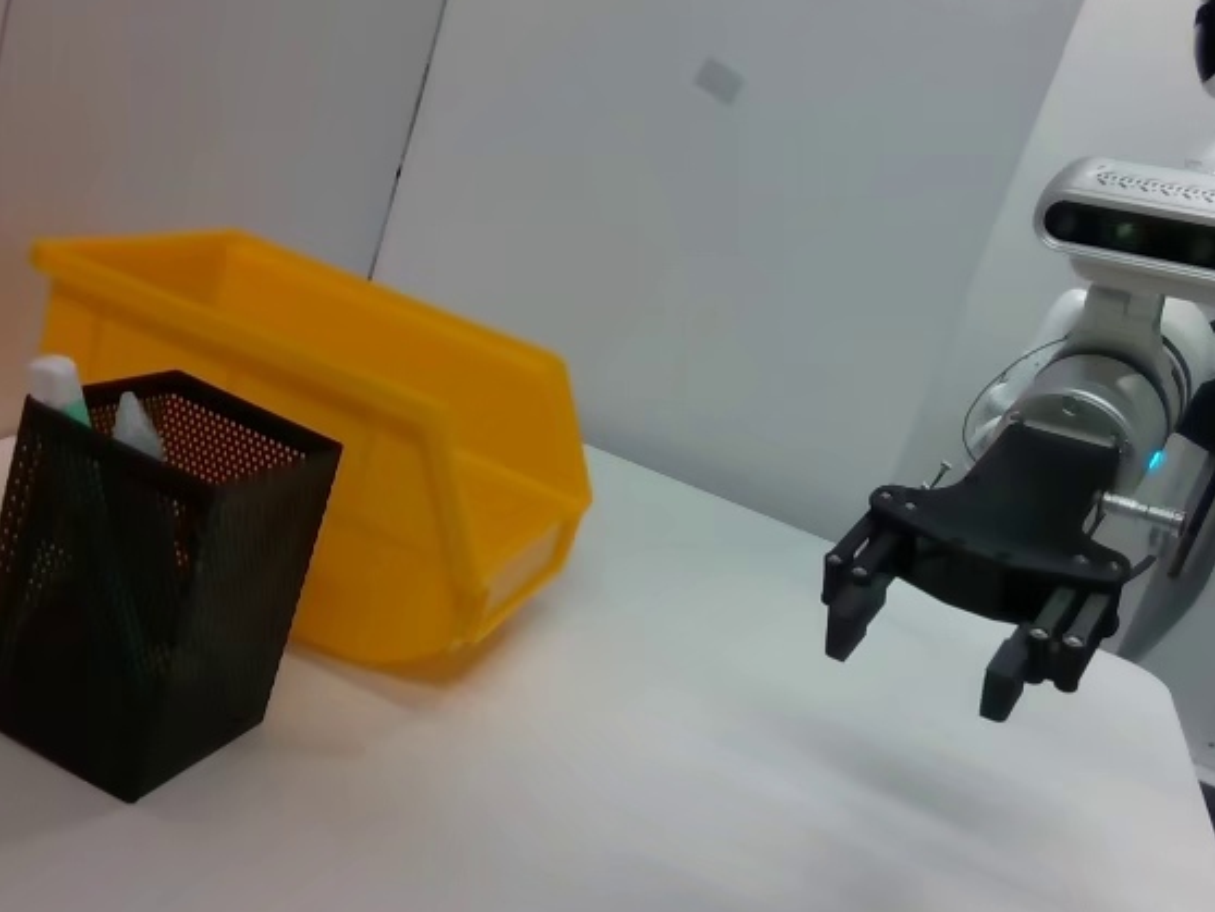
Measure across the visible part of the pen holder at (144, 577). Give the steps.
Physical size ~ 13.5 cm
Edges: (80, 775), (197, 381)
Size in pixels = sqrt((197 - 80)**2 + (775 - 381)**2) = 411 px
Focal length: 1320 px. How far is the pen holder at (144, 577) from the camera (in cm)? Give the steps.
Depth = focal length * physical size / size in pixels = 1320 * 13.5 / 411 = 43.4 cm
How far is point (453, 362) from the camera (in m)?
0.62
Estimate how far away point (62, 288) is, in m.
0.53
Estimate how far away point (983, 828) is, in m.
0.58
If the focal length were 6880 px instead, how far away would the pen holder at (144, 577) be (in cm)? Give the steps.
Depth = focal length * physical size / size in pixels = 6880 * 13.5 / 411 = 226.0 cm
